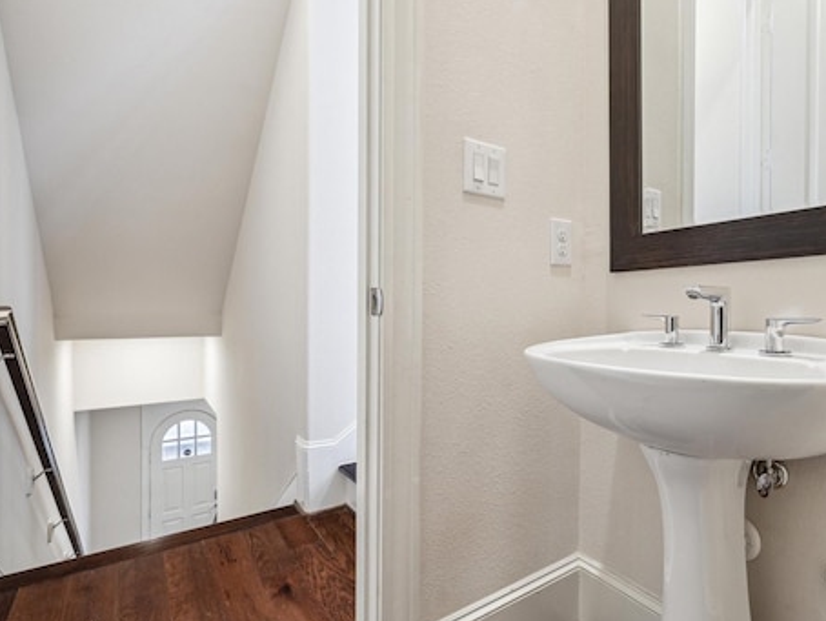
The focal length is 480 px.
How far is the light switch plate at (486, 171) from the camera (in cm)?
103.6
